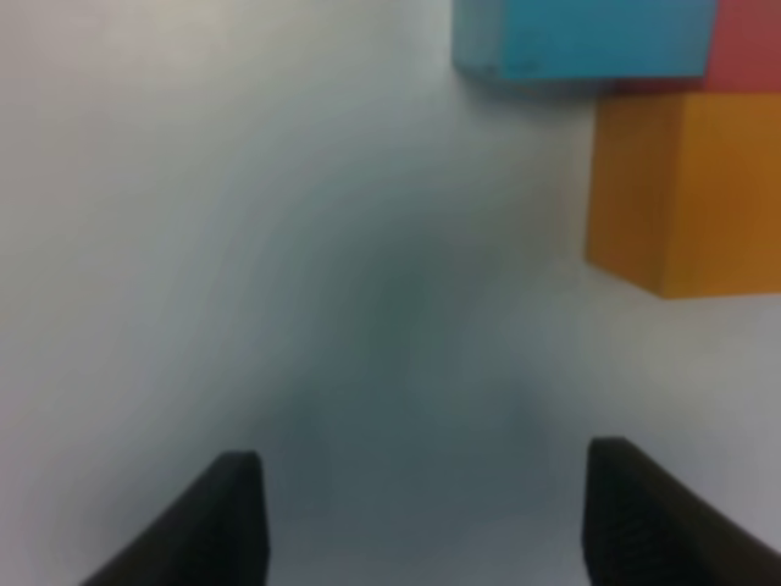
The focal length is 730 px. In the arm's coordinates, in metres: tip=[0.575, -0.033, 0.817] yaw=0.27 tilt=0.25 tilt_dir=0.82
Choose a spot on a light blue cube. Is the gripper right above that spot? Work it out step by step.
Light blue cube: pixel (505, 39)
Spot straight below the gripper: (347, 348)
Offset right in the picture ≈ 0.023 m
Offset up in the picture ≈ 0.071 m
Picture right, in the arm's axes = (cos(yaw), sin(yaw)) = (cos(0.27), sin(0.27)) = (0.964, 0.267)
Picture up, in the arm's axes = (-sin(yaw), cos(yaw)) = (-0.267, 0.964)
Move = offset right × picture right + offset up × picture up = 0.023 × (0.964, 0.267) + 0.071 × (-0.267, 0.964) = (0.003, 0.075) m
Target = tip + move = (0.575, -0.033) + (0.003, 0.075) = (0.578, 0.042) m
Length of the move = √(0.003² + 0.075²) = 0.075 m
Lined up (within 0.02 m)? 0.075 ≥ 0.02, so no
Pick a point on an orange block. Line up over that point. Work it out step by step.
Orange block: pixel (685, 219)
Spot straight below the gripper: (347, 348)
Offset right in the picture ≈ 0.061 m
Offset up in the picture ≈ 0.038 m
Picture right, in the arm's axes = (cos(yaw), sin(yaw)) = (cos(0.27), sin(0.27)) = (0.964, 0.267)
Picture up, in the arm's axes = (-sin(yaw), cos(yaw)) = (-0.267, 0.964)
Move = offset right × picture right + offset up × picture up = 0.061 × (0.964, 0.267) + 0.038 × (-0.267, 0.964) = (0.049, 0.053) m
Target = tip + move = (0.575, -0.033) + (0.049, 0.053) = (0.624, 0.020) m
Length of the move = √(0.049² + 0.053²) = 0.072 m
Lined up to begin with (within 0.02 m)? 0.072 ≥ 0.02, so no
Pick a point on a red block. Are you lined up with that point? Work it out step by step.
Red block: pixel (745, 64)
Spot straight below the gripper: (347, 348)
Offset right in the picture ≈ 0.069 m
Offset up in the picture ≈ 0.067 m
Picture right, in the arm's axes = (cos(yaw), sin(yaw)) = (cos(0.27), sin(0.27)) = (0.964, 0.267)
Picture up, in the arm's axes = (-sin(yaw), cos(yaw)) = (-0.267, 0.964)
Move = offset right × picture right + offset up × picture up = 0.069 × (0.964, 0.267) + 0.067 × (-0.267, 0.964) = (0.049, 0.083) m
Target = tip + move = (0.575, -0.033) + (0.049, 0.083) = (0.624, 0.050) m
Length of the move = √(0.049² + 0.083²) = 0.096 m
Lined up (within 0.02 m)? 0.096 ≥ 0.02, so no
